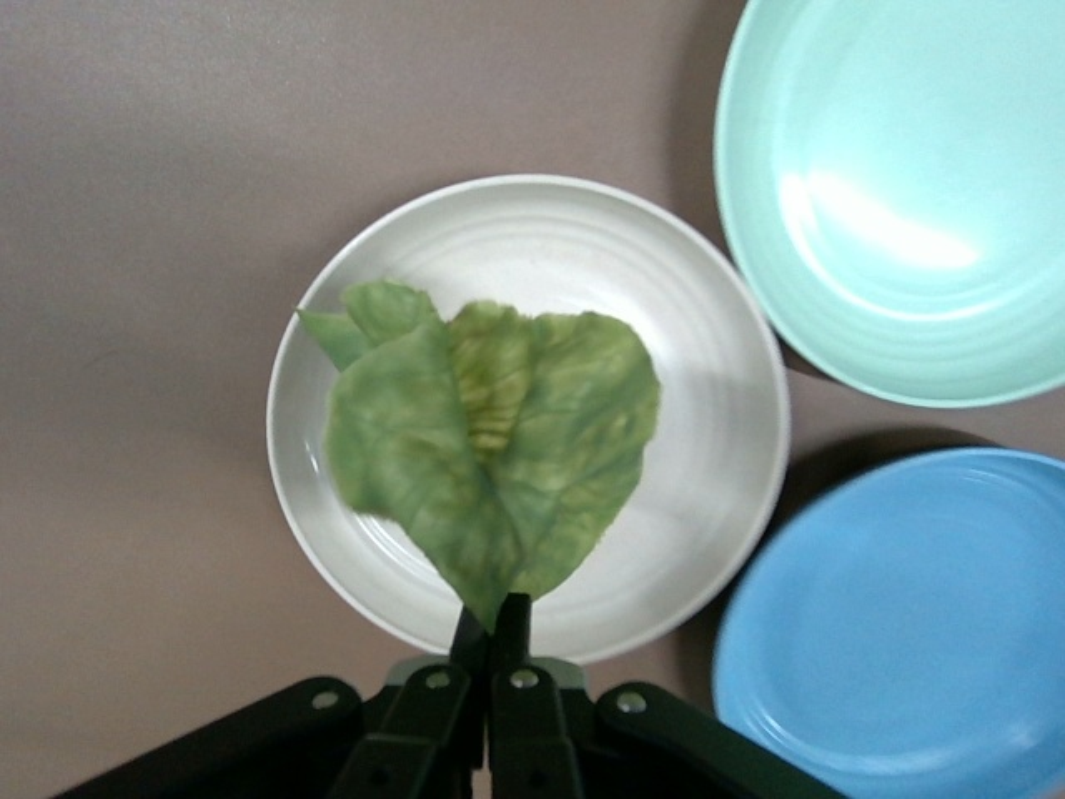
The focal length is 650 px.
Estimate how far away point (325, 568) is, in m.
0.257
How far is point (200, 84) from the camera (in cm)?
23.1
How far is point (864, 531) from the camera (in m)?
0.278
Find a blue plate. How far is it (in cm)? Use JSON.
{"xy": [892, 640], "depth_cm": 29.8}
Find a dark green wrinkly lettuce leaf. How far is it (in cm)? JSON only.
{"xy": [493, 428], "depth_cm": 15.0}
